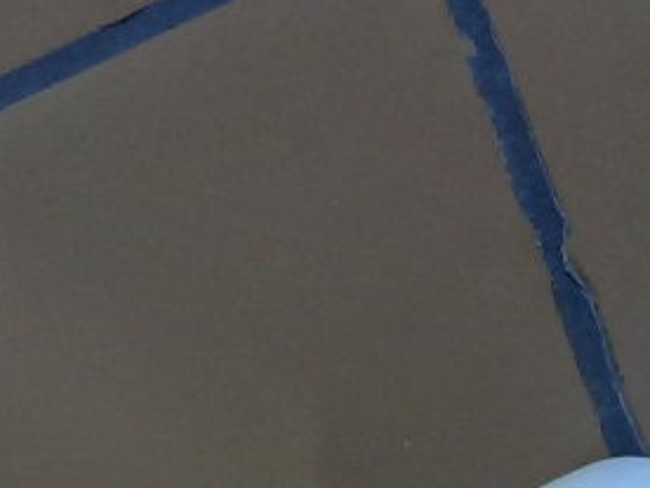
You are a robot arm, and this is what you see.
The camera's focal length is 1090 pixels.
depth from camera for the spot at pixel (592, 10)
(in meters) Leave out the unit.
0.266

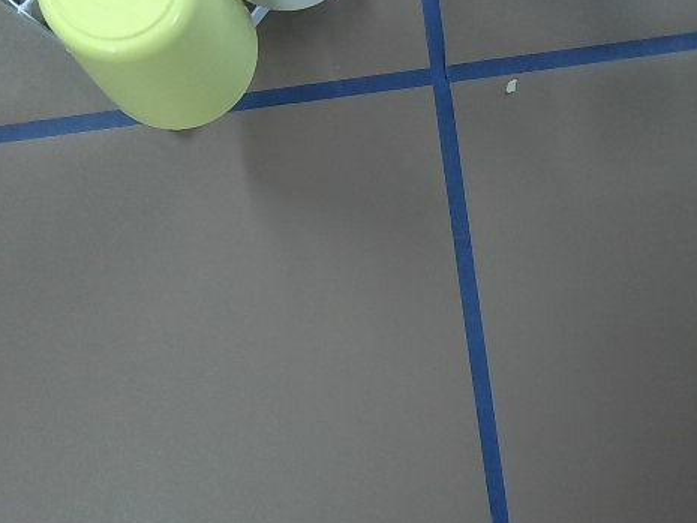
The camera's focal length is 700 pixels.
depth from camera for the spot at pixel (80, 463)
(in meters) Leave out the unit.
0.400

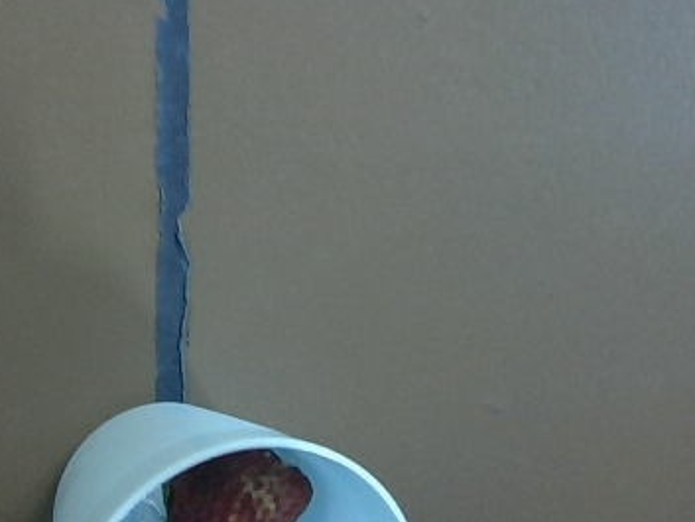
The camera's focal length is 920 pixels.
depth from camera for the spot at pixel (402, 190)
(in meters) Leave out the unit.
0.280

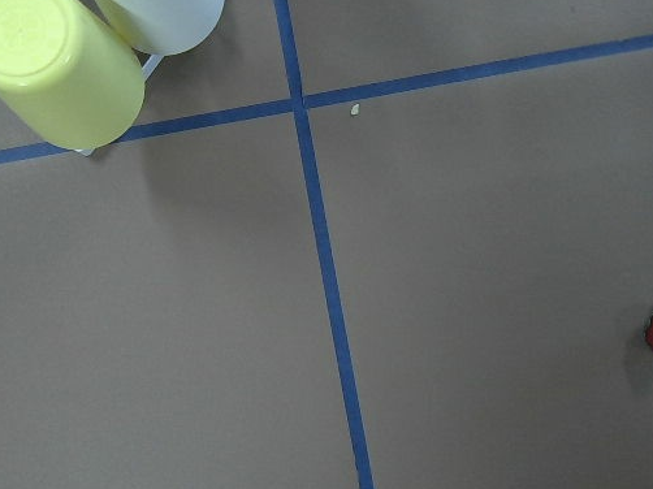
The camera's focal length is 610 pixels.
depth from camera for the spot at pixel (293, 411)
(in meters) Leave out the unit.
0.417

